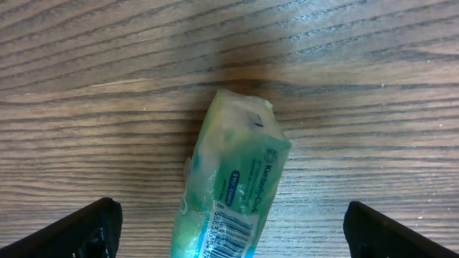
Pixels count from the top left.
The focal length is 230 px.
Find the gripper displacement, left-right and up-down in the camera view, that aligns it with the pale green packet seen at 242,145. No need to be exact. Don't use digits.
right: zero centimetres; up: four centimetres
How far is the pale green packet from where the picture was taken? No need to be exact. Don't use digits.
seven centimetres
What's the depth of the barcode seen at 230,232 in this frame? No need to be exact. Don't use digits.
eight centimetres
